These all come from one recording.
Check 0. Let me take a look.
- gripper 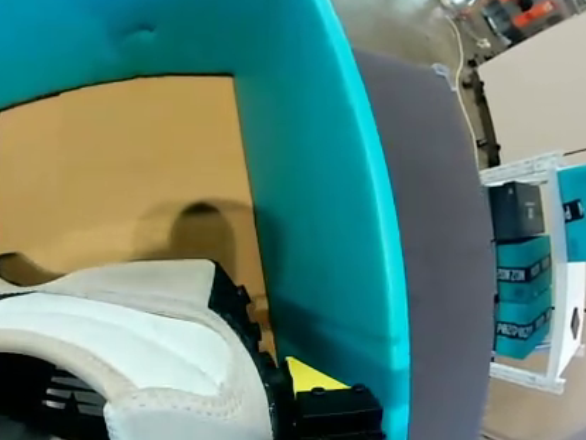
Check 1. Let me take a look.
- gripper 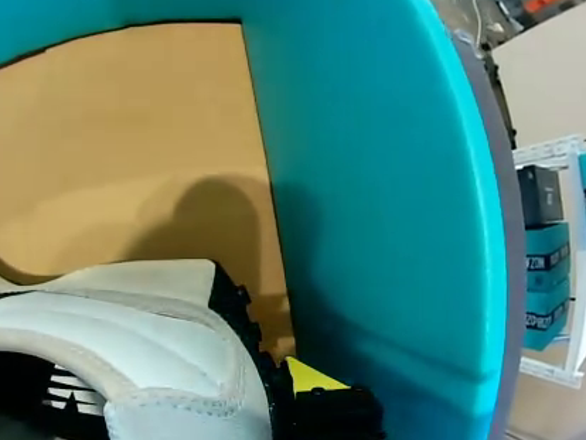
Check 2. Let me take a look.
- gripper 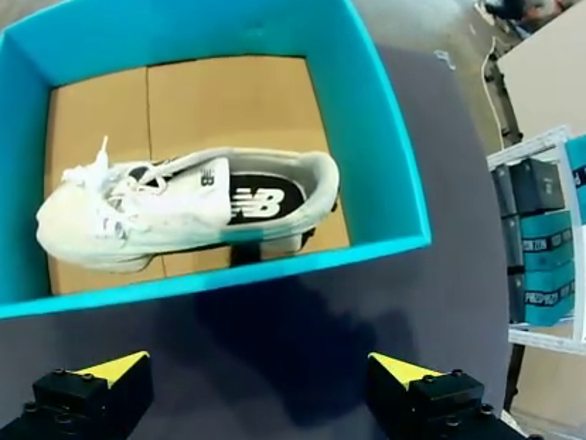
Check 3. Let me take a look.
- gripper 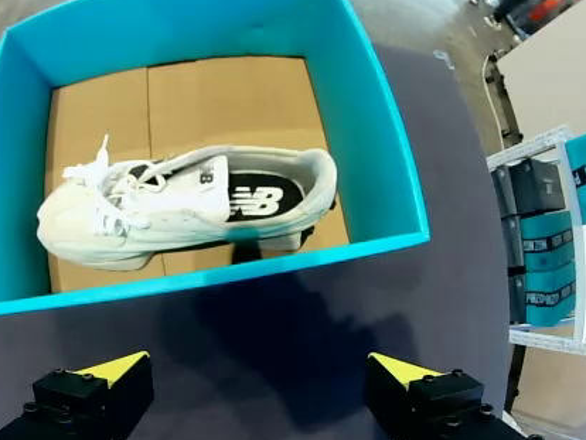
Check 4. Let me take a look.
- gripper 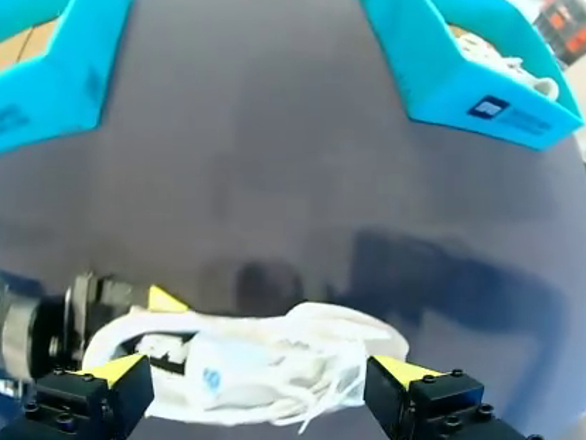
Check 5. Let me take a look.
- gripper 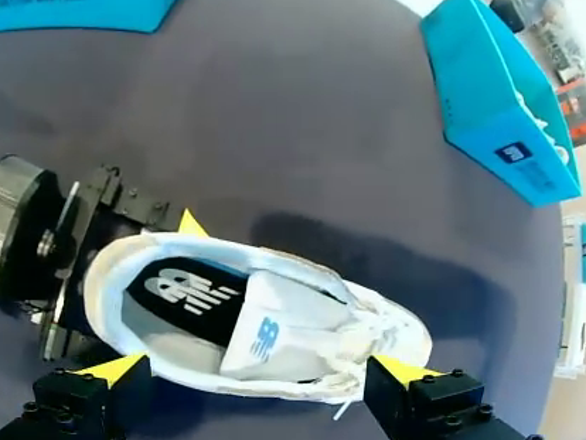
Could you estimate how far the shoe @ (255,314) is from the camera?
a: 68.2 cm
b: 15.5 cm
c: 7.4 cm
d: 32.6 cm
b
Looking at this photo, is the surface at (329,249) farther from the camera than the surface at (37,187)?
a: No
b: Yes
b
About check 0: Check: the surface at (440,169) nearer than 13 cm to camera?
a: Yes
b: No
b
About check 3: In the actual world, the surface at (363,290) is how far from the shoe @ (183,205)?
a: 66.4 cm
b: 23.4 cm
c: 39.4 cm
b
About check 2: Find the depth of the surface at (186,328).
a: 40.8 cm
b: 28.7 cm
b
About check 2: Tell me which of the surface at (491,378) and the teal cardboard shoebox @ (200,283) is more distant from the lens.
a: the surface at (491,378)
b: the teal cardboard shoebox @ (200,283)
a
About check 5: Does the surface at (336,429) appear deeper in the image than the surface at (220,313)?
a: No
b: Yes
b
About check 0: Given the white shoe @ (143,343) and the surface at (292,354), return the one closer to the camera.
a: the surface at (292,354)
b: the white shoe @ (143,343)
b
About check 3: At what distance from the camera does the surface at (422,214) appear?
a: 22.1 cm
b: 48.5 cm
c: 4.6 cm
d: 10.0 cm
a
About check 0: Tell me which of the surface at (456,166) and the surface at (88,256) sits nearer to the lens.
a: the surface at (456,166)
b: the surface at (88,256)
b
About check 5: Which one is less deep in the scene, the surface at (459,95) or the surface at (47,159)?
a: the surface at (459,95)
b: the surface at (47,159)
b
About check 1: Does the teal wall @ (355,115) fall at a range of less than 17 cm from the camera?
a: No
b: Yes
b
